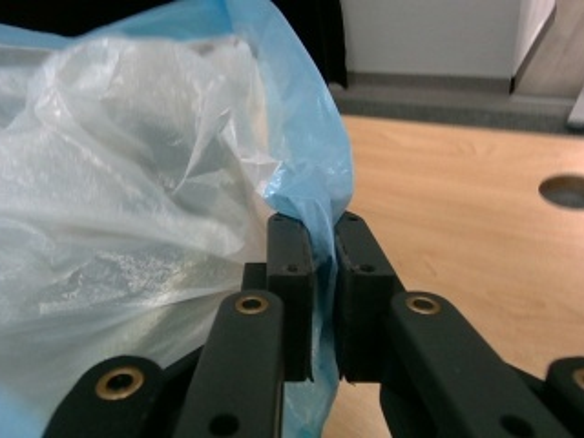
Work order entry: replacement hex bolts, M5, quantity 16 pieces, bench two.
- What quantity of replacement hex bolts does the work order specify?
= 16 pieces
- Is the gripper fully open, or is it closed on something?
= Closed on something
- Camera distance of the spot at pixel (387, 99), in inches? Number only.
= 70.5
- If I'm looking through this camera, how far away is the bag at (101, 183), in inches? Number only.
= 6.6
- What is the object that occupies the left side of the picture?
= It is a translucent plastic bag with a blue edge.
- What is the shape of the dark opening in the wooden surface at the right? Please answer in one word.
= Round
